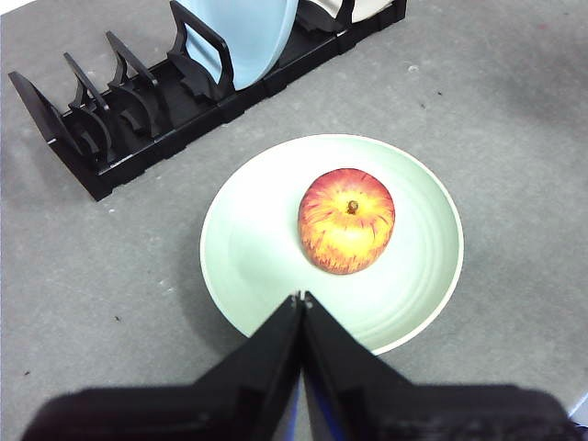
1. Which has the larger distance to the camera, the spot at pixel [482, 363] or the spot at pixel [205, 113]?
The spot at pixel [205, 113]
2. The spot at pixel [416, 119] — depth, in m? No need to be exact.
0.41 metres
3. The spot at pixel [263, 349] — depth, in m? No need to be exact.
0.09 metres
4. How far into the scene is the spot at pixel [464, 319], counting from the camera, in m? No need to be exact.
0.30 metres
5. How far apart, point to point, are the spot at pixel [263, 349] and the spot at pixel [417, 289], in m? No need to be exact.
0.23 metres
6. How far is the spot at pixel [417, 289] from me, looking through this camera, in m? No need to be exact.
0.31 metres
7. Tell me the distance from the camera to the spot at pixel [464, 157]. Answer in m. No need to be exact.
0.38 metres
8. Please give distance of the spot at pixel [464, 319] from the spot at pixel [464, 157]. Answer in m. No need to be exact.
0.15 metres
